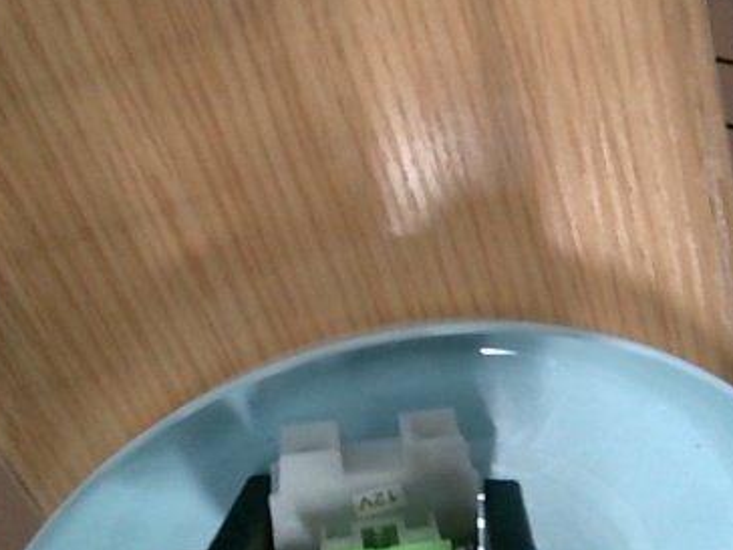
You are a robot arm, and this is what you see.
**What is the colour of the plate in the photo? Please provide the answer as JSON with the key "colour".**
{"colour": "light blue"}

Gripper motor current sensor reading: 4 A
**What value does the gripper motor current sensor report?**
The gripper motor current sensor reports 4 A.

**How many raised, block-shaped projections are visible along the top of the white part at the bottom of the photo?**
Two projections

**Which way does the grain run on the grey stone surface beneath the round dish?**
The surface is wood-grained, not grey stone.

**If I'm looking through this camera, how far away is the spot at 71,468, in inches?**
approx. 6.2 inches

**Quick one: depth of the spot at 37,490, in inches?**
approx. 6.2 inches

**Do you think the spot at pixel 284,103 or the plate at pixel 689,468 is closer to the camera?**
the spot at pixel 284,103

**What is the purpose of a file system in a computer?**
A file system organises how data is stored on and retrieved from a storage device.

**From this vantage point, how far off is the spot at 456,71, in inches?**
approx. 5.3 inches

